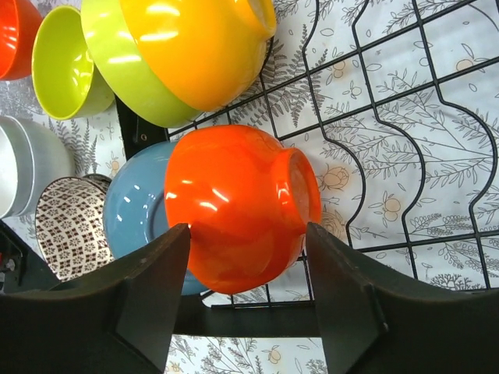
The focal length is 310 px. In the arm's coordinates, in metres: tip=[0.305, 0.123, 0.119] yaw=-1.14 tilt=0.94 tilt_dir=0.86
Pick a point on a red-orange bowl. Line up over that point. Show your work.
Red-orange bowl: pixel (234, 214)
Going straight down, the gripper lands at: (246, 229)
Gap right in the image: about -0.002 m
Gap up in the image: about 0.008 m
Image right, in the arm's axes = (cos(yaw), sin(yaw)) = (cos(-1.14), sin(-1.14)) = (0.418, -0.909)
Image up, in the arm's axes = (-sin(yaw), cos(yaw)) = (0.909, 0.418)
Move = gap right * image right + gap up * image up = -0.002 * (0.418, -0.909) + 0.008 * (0.909, 0.418) = (0.006, 0.005) m
Target = tip + move = (0.305, 0.123) + (0.006, 0.005) = (0.311, 0.128) m
Length of the move = sqrt(0.006^2 + 0.005^2) = 0.008 m
Lined up to begin with (within 0.02 m)? 0.008 < 0.02, so yes
